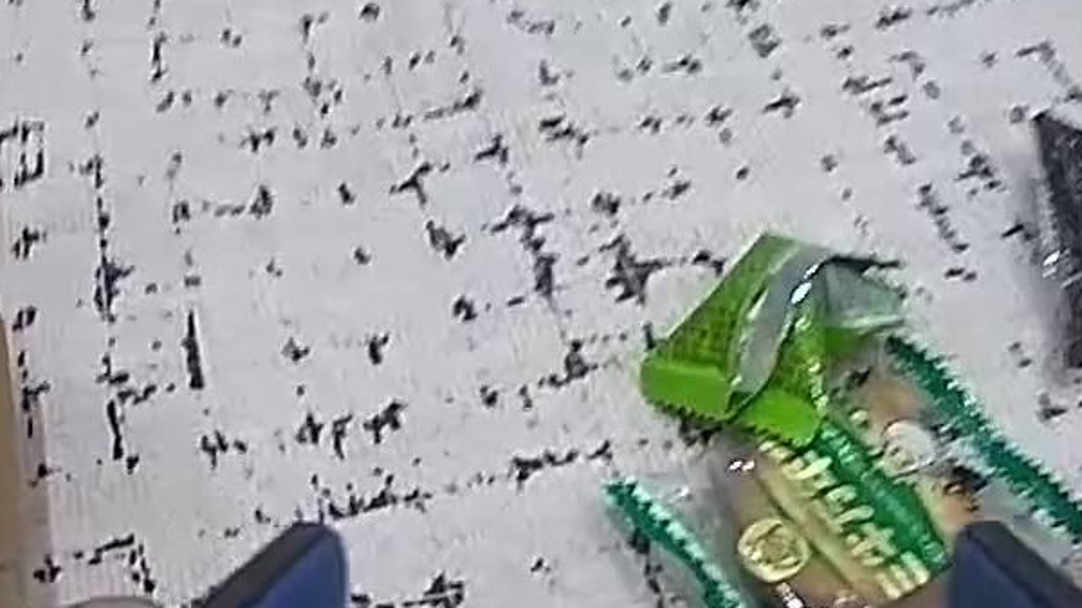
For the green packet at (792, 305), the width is 1.8 inches.
